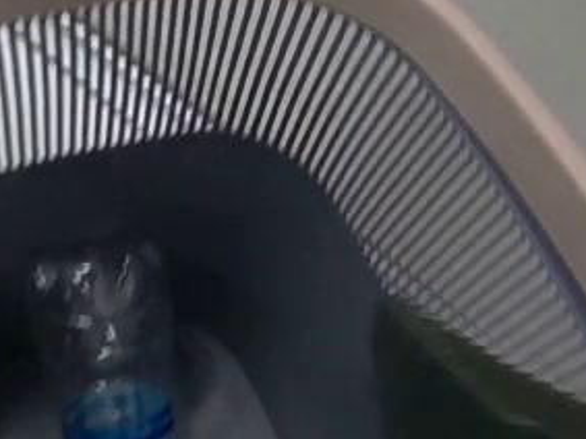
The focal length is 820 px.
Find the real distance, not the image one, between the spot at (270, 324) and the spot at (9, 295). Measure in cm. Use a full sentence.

The real-world distance between the spot at (270, 324) and the spot at (9, 295) is approximately 13.2 cm.

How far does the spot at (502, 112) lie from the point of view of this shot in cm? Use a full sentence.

By my estimate, the spot at (502, 112) is 26.6 cm from the camera.

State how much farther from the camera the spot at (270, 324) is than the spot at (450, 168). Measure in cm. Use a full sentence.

Subtracting the depth of the spot at (450, 168) from that of the spot at (270, 324) gives 12.6 cm.

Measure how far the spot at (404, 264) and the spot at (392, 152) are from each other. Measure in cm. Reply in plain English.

Straight-line distance, the spot at (404, 264) to the spot at (392, 152): 4.8 cm.

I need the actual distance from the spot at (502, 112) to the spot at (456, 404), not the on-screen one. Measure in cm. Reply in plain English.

Straight-line distance, the spot at (502, 112) to the spot at (456, 404): 17.9 cm.

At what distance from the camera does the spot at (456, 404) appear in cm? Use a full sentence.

Along the camera's viewing axis, the spot at (456, 404) is 10.2 cm out.

